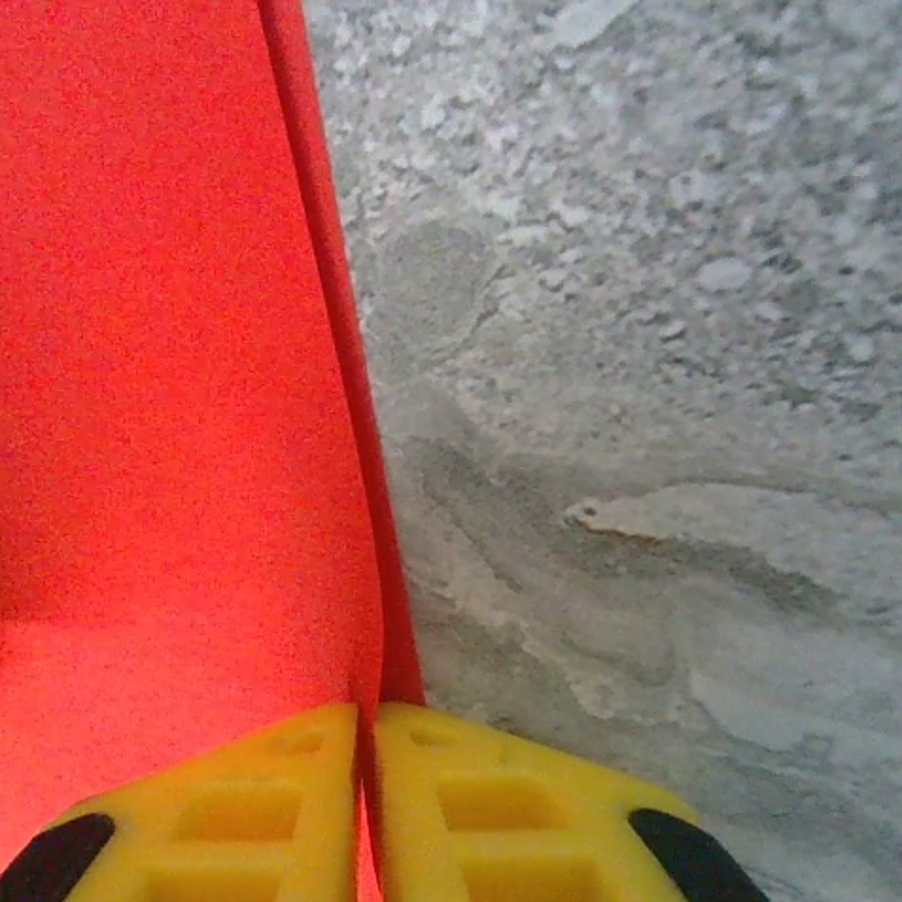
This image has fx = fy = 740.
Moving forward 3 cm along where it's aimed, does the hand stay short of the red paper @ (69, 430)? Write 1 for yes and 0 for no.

0

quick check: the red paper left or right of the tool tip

left

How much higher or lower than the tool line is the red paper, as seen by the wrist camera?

up: 3.5 cm

